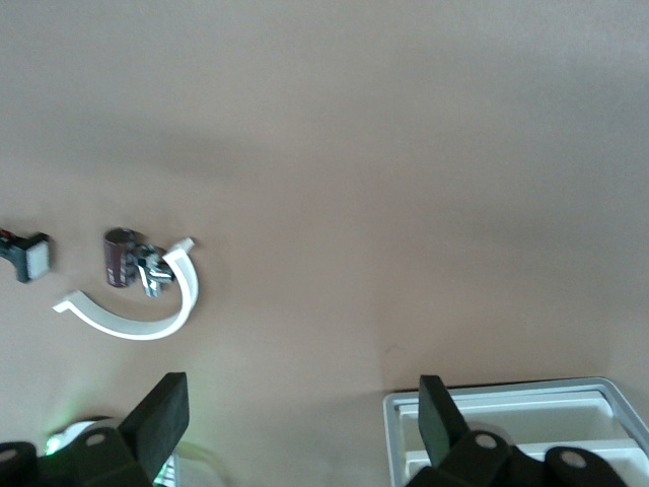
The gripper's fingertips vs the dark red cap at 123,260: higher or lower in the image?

Lower

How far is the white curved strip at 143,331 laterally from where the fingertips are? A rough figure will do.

22 centimeters left

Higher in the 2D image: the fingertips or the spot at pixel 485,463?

The fingertips

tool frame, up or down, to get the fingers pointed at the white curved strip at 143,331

Down

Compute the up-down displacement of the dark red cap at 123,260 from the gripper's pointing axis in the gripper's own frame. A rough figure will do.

3 centimeters up

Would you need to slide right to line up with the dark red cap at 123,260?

No

